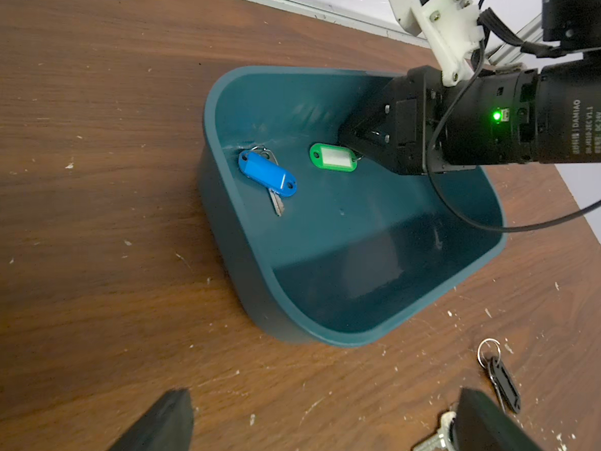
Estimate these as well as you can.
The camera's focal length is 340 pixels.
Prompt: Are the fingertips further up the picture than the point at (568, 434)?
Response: yes

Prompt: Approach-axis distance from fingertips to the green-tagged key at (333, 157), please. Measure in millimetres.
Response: ~228 mm

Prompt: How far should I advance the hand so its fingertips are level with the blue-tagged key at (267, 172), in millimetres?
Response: ~178 mm

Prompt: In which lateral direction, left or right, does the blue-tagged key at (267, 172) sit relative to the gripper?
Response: left

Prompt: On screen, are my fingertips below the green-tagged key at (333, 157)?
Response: yes

